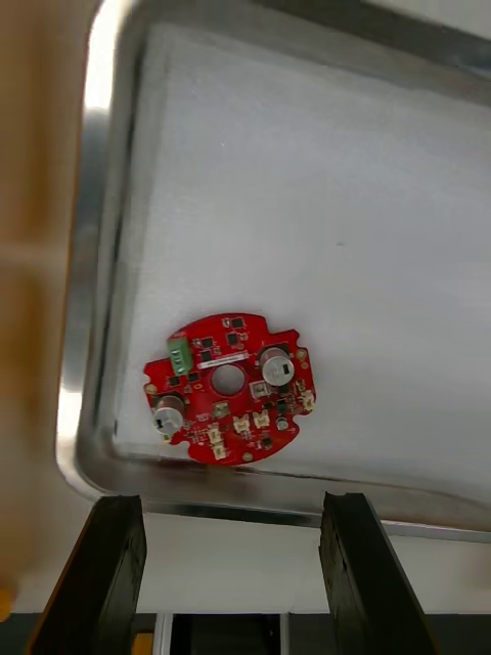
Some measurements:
The distance between the lens and the circuit board @ (230, 389) is 22.4 cm.
In camera coordinates, pixel (87, 351) has a depth of 18.7 cm.
Looking at pixel (323, 295) and pixel (178, 42), the camera sits closer to pixel (178, 42).
The distance from the camera to pixel (208, 115) is 17.6 cm.
From where the picture was taken, pixel (423, 465) is about 26.9 cm away.
The depth of pixel (451, 105) is 18.2 cm.
The depth of pixel (91, 151) is 15.2 cm.
Between the circuit board @ (230, 389) and pixel (208, 115), the distance is 13.8 cm.
